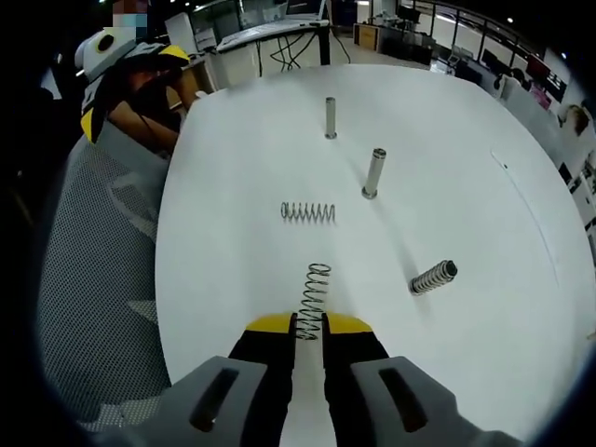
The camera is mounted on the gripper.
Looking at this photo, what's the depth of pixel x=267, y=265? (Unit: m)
0.173 metres
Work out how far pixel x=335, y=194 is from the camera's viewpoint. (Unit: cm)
20.4 centimetres
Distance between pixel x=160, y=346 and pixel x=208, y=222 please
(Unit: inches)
6.4 inches
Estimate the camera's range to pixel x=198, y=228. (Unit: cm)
19.8 centimetres
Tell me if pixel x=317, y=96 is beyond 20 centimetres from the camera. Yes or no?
yes
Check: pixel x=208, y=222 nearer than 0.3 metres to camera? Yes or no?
yes
